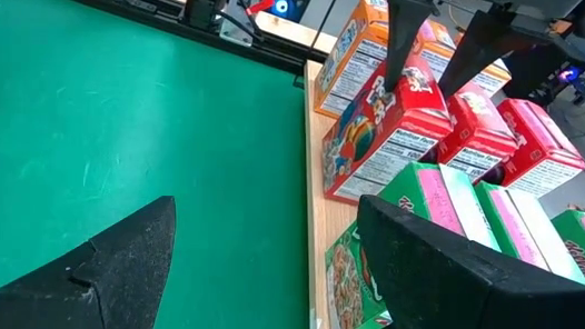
Prompt: side-to-side offset of the orange box near (358, 53) from fingertips
Measure in inches.
Response: right 4.3

Prompt: How far above or below the gripper's pointing line does the orange box near (358, 53) sit in the in-hand camera, in inches?
Response: up 0.8

Prompt: How far does the TCP still need to travel forward to reach the level of the orange box near (358, 53), in inches?
Response: 11.3

